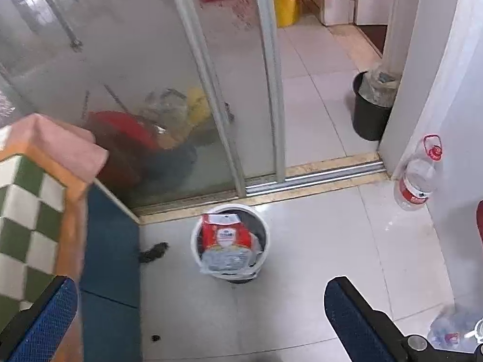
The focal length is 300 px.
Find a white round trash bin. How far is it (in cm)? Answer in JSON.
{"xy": [263, 230], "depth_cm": 90.3}
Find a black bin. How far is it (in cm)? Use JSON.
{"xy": [371, 108], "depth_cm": 103.4}
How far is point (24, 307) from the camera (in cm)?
46.3
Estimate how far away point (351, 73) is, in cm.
144.9
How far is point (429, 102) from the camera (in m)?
0.694
